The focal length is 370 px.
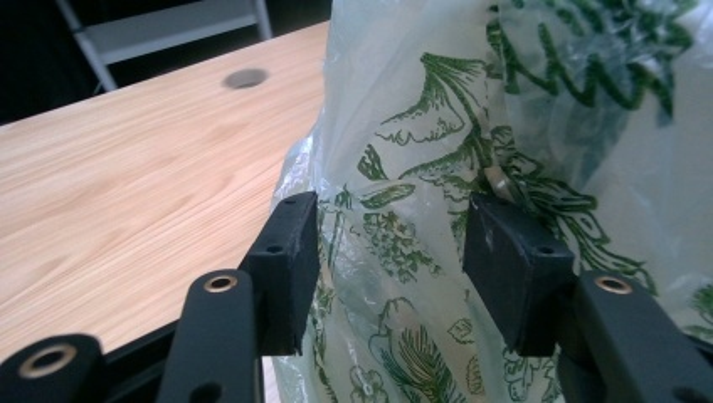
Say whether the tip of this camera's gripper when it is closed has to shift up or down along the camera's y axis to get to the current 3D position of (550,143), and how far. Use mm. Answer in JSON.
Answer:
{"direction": "up", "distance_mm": 21}

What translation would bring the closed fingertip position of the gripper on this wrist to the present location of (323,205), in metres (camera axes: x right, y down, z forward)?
(-0.021, -0.006, 0.012)

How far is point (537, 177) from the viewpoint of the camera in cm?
8.7

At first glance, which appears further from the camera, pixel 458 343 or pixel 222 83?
pixel 222 83

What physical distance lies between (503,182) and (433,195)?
0.02 meters

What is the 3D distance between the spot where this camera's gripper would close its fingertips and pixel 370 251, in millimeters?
10

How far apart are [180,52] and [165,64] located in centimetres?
9.7

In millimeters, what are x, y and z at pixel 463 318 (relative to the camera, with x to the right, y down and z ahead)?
(30, 33, 104)

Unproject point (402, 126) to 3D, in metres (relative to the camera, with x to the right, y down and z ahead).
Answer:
(0.013, -0.021, 0.100)

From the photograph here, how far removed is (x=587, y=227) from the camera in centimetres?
8.4

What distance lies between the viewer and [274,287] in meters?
0.07

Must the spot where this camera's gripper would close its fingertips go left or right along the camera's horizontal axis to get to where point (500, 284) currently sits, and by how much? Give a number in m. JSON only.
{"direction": "right", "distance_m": 0.022}

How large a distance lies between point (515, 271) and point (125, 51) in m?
1.83

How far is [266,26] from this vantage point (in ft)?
5.71

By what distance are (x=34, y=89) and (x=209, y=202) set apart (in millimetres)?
1782

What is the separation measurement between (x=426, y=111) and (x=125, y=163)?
0.30m

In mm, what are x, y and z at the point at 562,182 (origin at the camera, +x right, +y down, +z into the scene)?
(48, -5, 84)

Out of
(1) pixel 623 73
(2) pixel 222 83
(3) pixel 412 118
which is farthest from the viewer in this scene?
(2) pixel 222 83

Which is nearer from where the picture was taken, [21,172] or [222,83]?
[21,172]

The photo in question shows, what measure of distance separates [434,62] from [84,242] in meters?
0.26

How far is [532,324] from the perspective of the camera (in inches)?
2.85

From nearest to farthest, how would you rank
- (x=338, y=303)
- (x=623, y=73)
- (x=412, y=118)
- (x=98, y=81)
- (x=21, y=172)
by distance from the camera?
1. (x=623, y=73)
2. (x=412, y=118)
3. (x=338, y=303)
4. (x=21, y=172)
5. (x=98, y=81)

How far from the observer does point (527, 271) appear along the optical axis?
0.231ft

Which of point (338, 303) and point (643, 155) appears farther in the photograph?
point (338, 303)

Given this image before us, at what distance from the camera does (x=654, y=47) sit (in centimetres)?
7.0

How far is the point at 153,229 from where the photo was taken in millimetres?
249

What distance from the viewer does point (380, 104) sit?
104 mm
